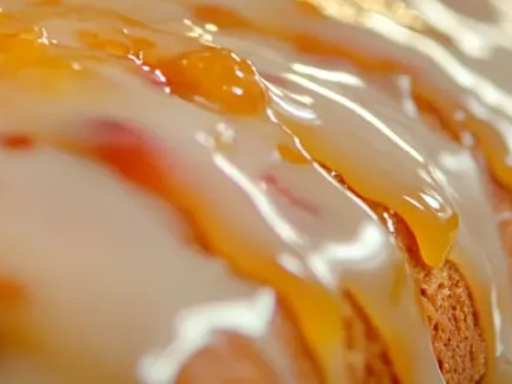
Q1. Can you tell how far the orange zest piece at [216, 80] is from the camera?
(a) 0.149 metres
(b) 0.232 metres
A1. b

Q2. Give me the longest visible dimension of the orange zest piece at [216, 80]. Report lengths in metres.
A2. 0.012 metres

